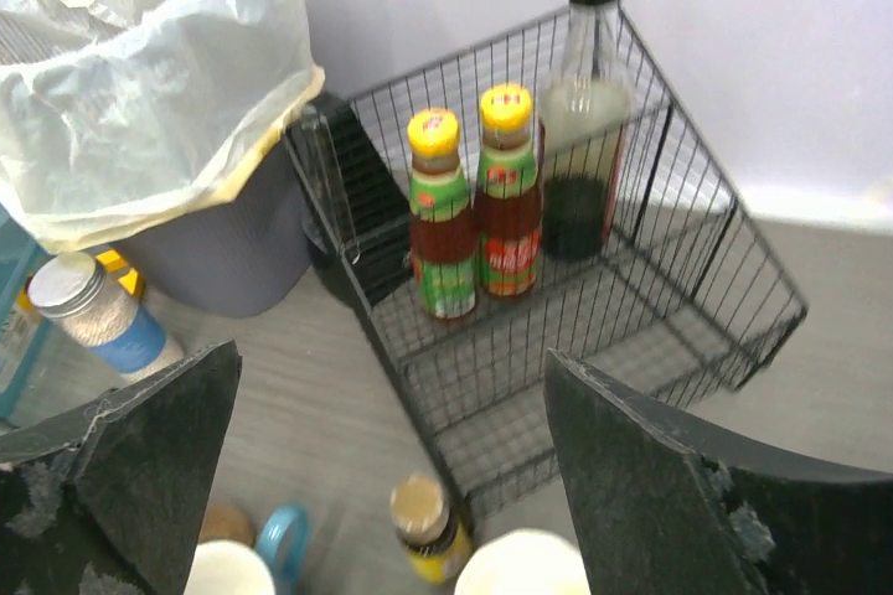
[request] If you index the photo as a matrix with rows counted from the top, does the small bottle near (x=79, y=298) sit in an earlier row than the sauce bottle near (x=506, y=205)?
[reply] No.
[request] Is the sauce bottle near (x=506, y=205)'s pixel column index in the image higher than the small bottle near (x=79, y=298)'s?
[reply] Yes.
[request] Nudging the small bottle near (x=79, y=298) so it sits nearer the image's vertical centre line means moving it which way, left or right?
[reply] Right.
